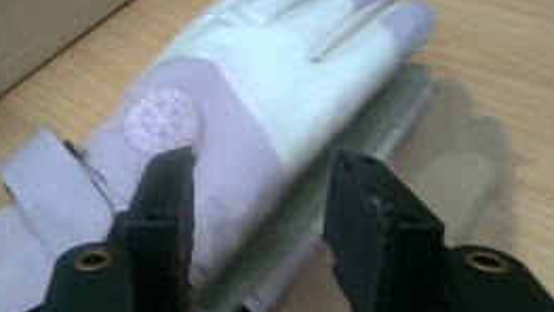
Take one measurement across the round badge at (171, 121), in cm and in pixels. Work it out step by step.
Real span: about 2.7 cm
Opposite edges: (127, 121), (199, 121)
Span in the image = 199 - 127 = 72 px
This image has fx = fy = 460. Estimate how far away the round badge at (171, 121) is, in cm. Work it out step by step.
Distance from the camera = focal length * real span / span in the image = 460 * 2.7 / 72 = 17.2 cm
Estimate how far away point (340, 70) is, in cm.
16.6
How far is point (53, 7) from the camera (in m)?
0.318
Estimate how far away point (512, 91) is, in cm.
24.1
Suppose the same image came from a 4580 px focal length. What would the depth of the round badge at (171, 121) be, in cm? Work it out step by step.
Distance from the camera = focal length * real span / span in the image = 4580 * 2.7 / 72 = 171.8 cm
